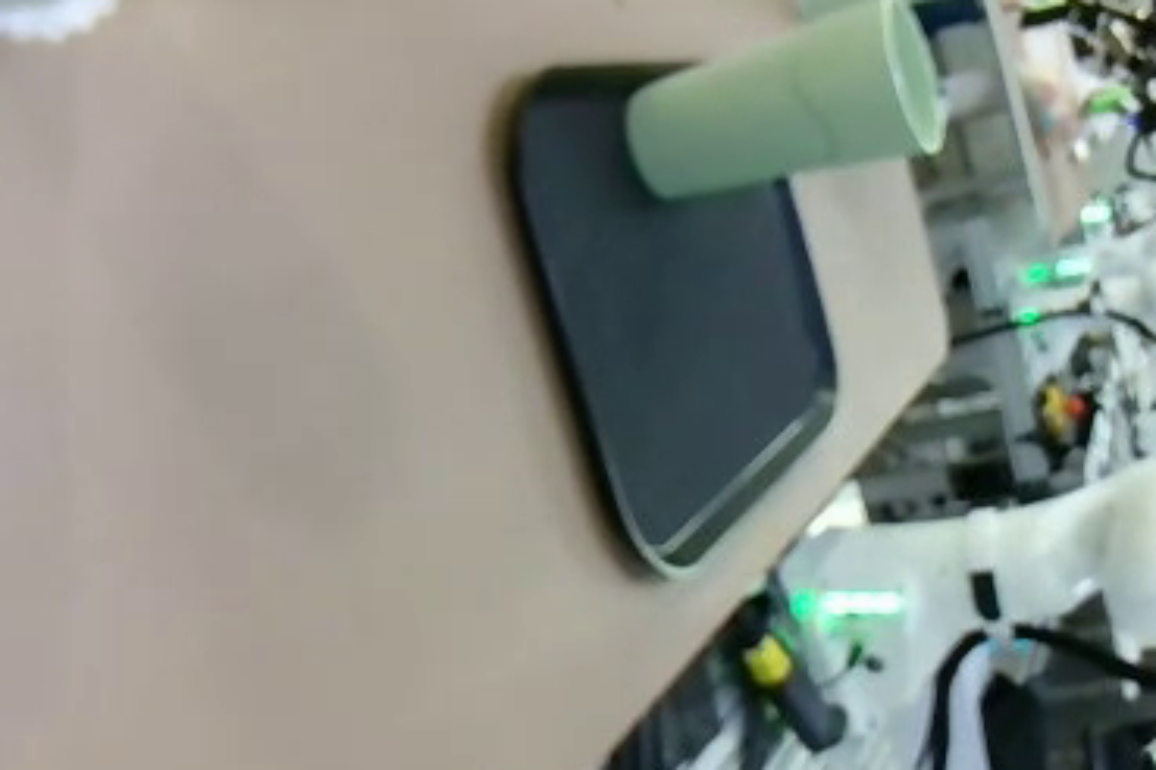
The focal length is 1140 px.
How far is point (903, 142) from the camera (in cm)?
56.5
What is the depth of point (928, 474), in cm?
271.2
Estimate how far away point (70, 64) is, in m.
0.297
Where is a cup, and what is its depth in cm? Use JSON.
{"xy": [847, 89], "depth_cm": 55.1}
